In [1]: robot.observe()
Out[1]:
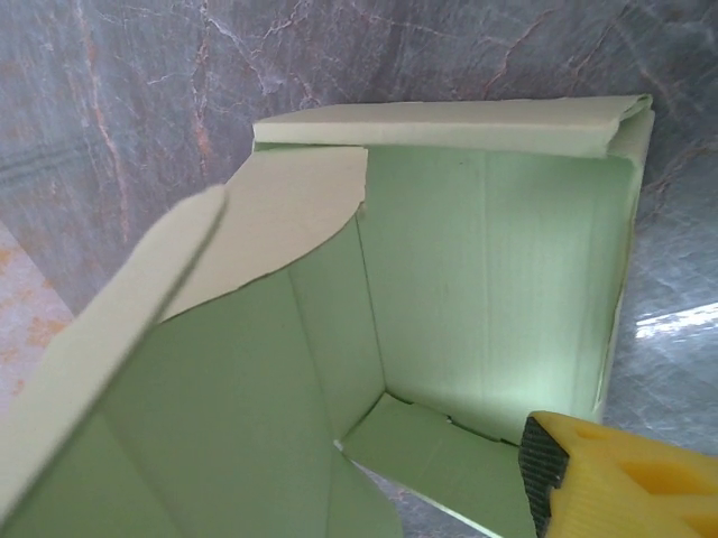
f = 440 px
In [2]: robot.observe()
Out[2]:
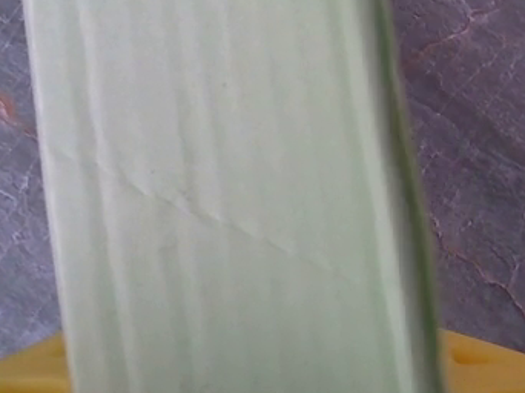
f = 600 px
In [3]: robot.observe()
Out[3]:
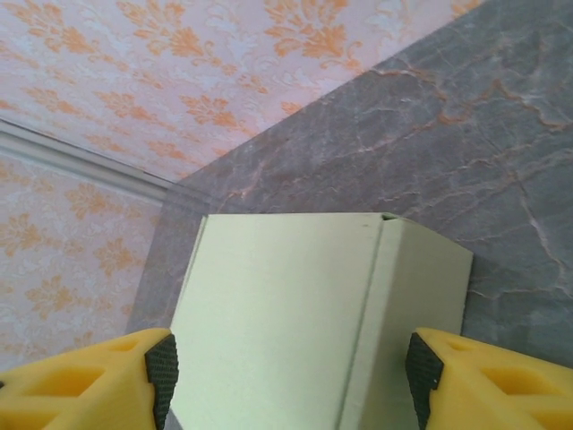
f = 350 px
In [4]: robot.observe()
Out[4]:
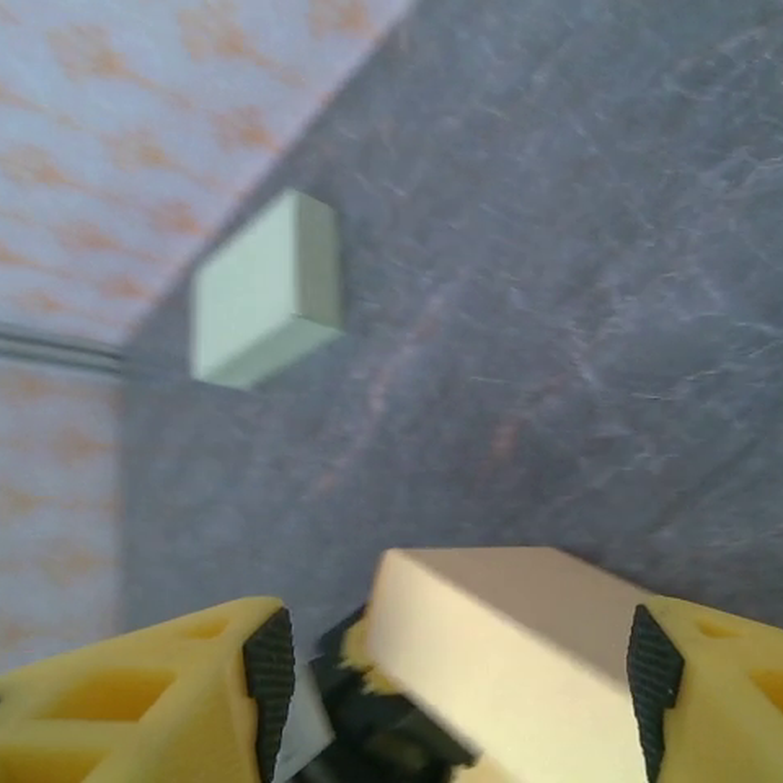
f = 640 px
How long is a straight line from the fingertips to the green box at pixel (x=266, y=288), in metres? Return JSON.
{"result_m": 0.411}
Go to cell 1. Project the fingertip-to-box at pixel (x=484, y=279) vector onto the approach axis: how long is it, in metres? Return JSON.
{"result_m": 0.070}
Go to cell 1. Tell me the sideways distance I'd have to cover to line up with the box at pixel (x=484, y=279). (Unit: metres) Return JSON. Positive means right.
{"right_m": 0.043}
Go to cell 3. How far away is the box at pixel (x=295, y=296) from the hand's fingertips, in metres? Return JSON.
{"result_m": 0.030}
